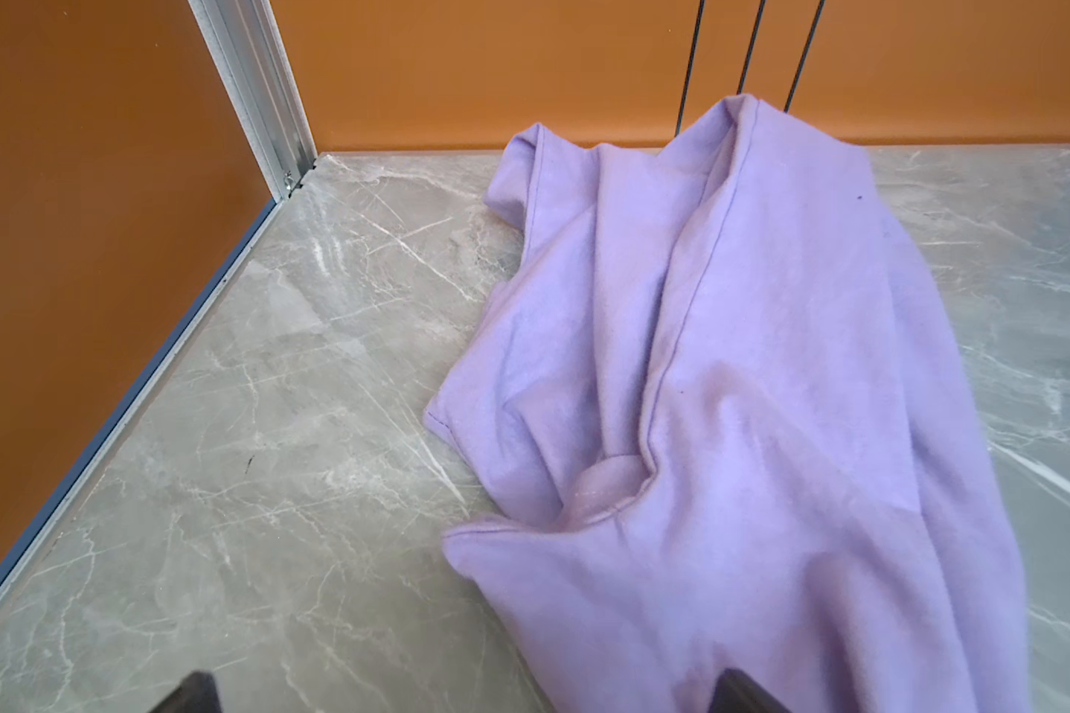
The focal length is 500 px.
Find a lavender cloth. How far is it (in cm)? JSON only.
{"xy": [702, 405], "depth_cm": 17.8}
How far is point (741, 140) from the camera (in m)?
0.229
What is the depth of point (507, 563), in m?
0.156
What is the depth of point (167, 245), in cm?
36.3
